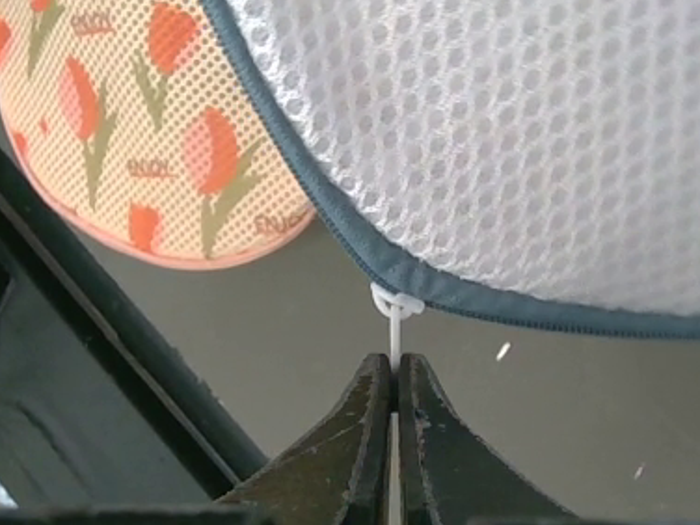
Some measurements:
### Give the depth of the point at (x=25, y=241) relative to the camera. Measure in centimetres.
Depth: 40.0 cm.

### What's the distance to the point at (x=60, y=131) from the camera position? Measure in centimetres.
The camera is 29.5 cm from the point at (x=60, y=131).

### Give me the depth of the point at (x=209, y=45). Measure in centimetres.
Close to 24.6 cm.

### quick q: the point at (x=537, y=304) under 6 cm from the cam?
No.

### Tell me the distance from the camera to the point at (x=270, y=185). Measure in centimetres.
That's 25.3 cm.

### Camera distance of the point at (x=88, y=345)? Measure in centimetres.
About 37.6 cm.

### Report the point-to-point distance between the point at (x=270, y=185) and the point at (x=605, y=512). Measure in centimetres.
Around 16.4 cm, point to point.

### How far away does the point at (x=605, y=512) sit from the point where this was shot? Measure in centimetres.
About 25.0 cm from the camera.

